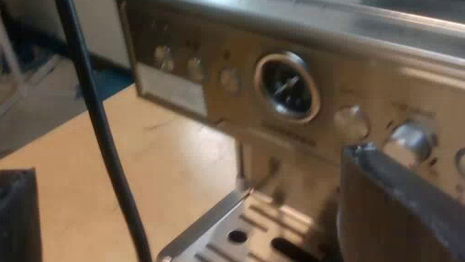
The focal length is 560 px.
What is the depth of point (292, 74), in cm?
30.7
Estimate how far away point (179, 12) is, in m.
0.348
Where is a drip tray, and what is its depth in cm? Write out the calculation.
Pixel: (249, 239)
Opposite edges: (180, 236), (332, 236)
Size in the image = 332 - 180 = 152 px
Real size: about 14.1 cm
Depth = focal length * real size / size in the image = 560 * 14.1 / 152 = 51.9 cm
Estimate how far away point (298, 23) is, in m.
0.288
